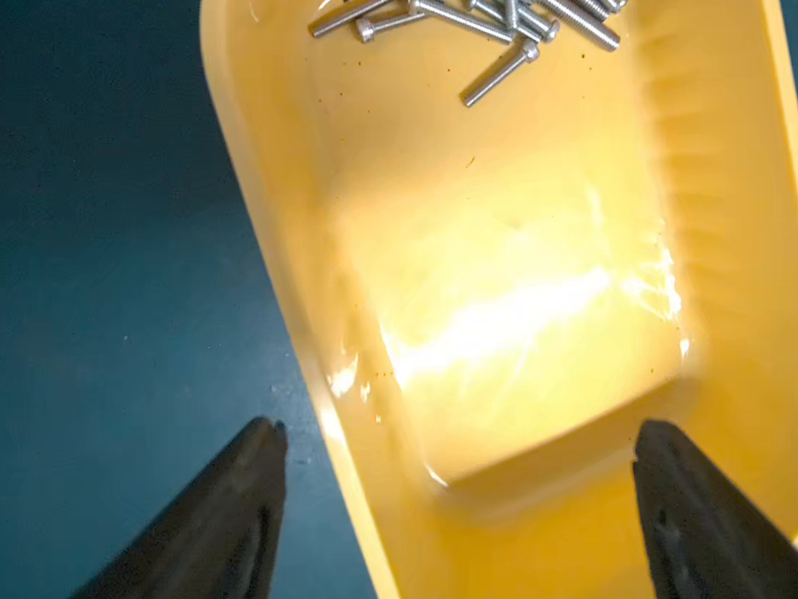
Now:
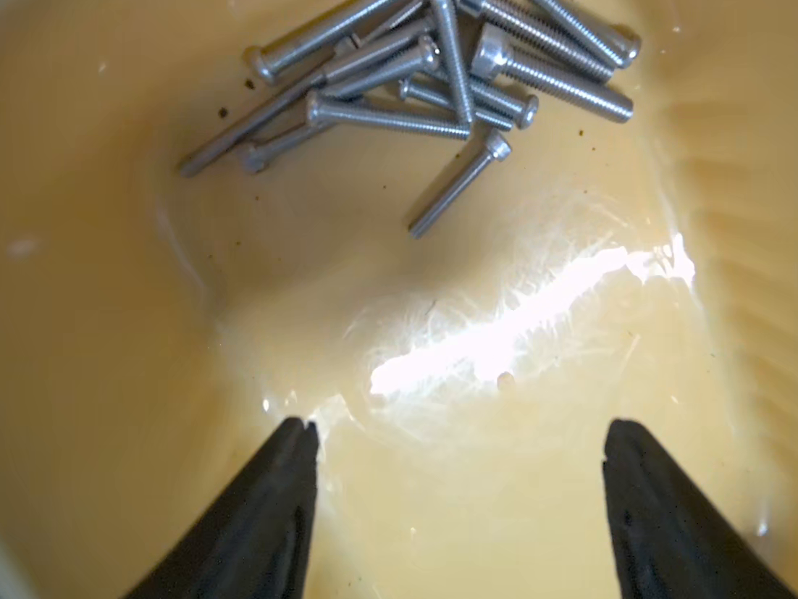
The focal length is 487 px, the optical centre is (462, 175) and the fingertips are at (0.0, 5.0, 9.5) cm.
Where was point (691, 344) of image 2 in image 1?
[647, 220]
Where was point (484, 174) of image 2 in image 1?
[519, 69]
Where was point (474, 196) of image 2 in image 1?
[510, 85]
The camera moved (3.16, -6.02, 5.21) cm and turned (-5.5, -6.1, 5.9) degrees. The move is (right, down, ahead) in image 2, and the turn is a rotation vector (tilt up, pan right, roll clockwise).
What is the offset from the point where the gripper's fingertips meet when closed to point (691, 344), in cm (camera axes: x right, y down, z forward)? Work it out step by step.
Match in image 1: (647, 220)
Lens distortion: small
Without the rotation = (647, 220) rotated by (5.5, 6.1, -5.9) degrees = (710, 151)
Disparity in y = 151 − 344 = -193 px
Pixels from centre = 151 − 175 = -24 px
Depth = (focal length × move down − pixels from centre × move ahead) ÷ disparity = (487 × (-6.02) − (-24) × 5.21) ÷ (-193) = (-2931.74 − (-125.04)) ÷ (-193) = -2806.7 ÷ (-193) = 14.5 cm
Right of the camera ≈ 6.8 cm
Down from the camera ≈ 4.7 cm
Offset = (right, down, depth) − fingertips = (6.8, 4.7, 14.5) − (0.0, 5.0, 9.5) = (6.8, -0.3, 5.0) cm
Between the fingers? no
